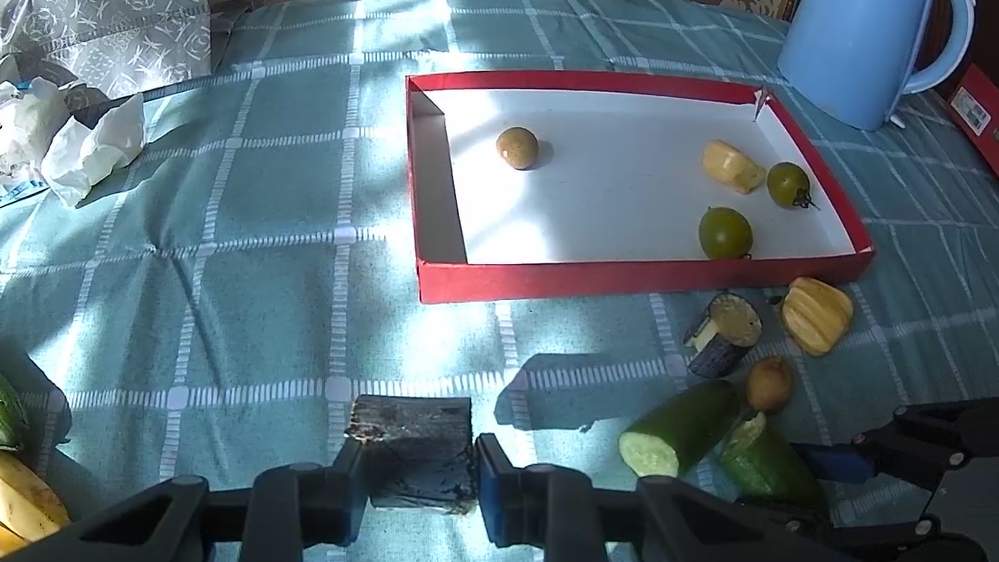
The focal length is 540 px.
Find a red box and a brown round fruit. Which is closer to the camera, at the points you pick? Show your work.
Red box: at (658, 102), depth ≈ 38.0 cm
Brown round fruit: at (515, 144), depth ≈ 32.9 cm
Comparison: 32.9 < 38.0
Answer: brown round fruit
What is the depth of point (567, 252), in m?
0.306
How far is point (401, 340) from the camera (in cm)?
27.8
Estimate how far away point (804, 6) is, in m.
0.391
